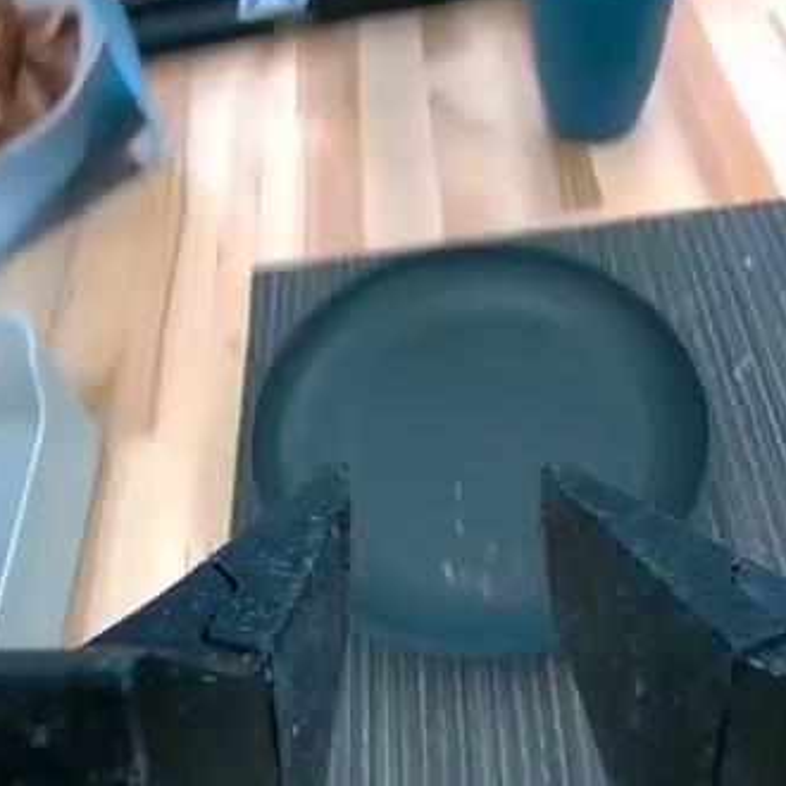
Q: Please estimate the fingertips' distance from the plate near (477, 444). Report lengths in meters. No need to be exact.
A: 0.24 meters away.
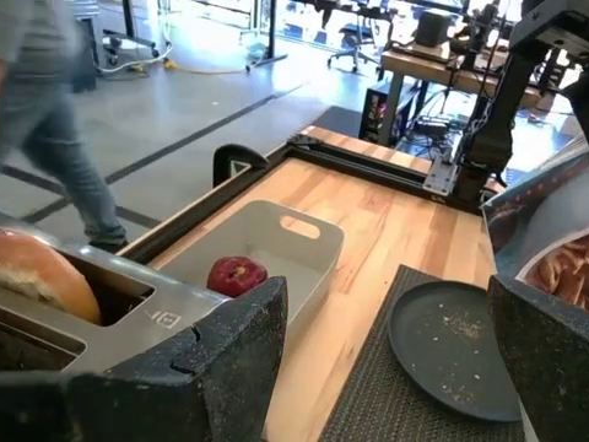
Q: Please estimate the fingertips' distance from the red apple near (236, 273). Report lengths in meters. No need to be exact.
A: 0.33 meters away.
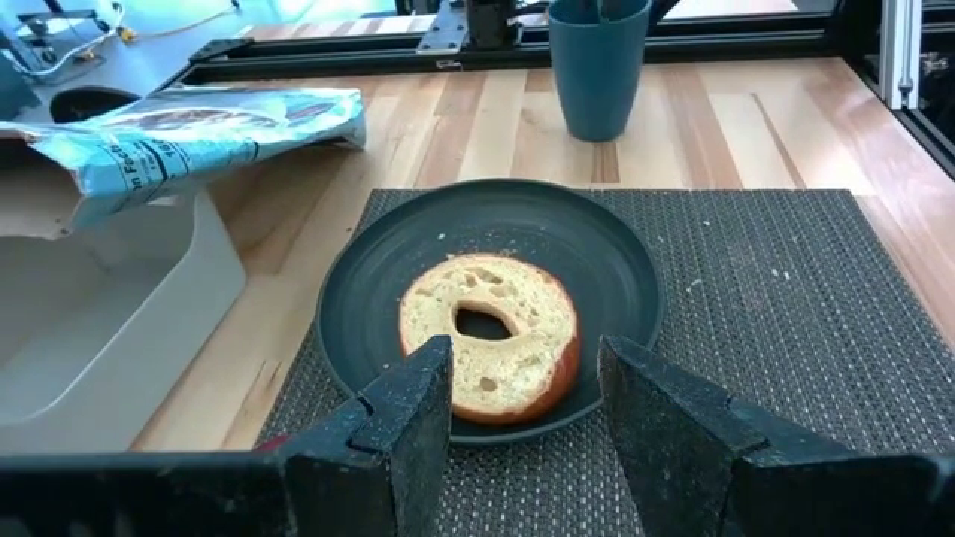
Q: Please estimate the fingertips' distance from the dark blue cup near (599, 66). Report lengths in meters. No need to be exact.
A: 0.32 meters away.
